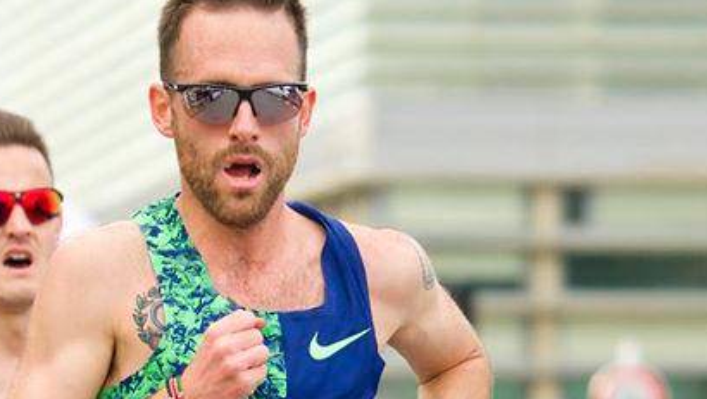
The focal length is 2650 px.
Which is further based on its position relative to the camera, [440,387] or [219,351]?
[440,387]

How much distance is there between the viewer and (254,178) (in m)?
4.06

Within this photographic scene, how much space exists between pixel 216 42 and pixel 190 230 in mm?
299

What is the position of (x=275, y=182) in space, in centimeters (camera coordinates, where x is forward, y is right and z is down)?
(406, -12, -3)

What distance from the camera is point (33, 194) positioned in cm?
617

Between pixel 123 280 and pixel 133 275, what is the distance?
23 mm

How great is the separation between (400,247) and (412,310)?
0.35ft

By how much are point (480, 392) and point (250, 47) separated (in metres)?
0.83

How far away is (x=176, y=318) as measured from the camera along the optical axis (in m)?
4.01

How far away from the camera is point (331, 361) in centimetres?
409

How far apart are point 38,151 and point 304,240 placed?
7.04ft

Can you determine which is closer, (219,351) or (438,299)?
(219,351)

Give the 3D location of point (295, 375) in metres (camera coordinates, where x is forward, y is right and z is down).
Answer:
(4.04, -0.09, 0.27)

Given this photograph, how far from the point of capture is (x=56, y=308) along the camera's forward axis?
13.1 ft

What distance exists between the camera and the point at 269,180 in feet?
13.3

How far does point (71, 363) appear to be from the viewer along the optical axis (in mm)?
3970

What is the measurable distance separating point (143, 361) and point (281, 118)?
1.39 ft

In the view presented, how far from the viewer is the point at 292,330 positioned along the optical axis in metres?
4.06

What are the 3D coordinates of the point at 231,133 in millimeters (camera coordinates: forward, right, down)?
(3998, -183, -99)

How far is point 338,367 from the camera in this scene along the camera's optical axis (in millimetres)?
4100
